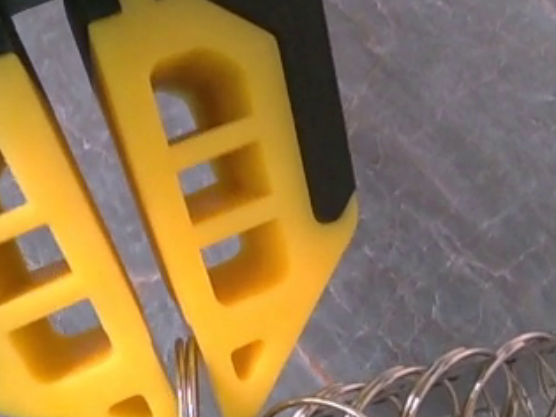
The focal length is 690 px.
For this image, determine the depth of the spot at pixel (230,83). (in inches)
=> Approx. 3.4 inches.
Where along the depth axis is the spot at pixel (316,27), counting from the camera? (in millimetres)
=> Approx. 84 millimetres.
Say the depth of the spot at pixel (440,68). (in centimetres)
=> Approx. 38.5 centimetres.
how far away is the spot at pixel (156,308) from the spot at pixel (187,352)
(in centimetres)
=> Approx. 21.1 centimetres.
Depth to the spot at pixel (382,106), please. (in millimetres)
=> Approx. 369 millimetres.
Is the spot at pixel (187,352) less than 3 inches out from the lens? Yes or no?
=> No.
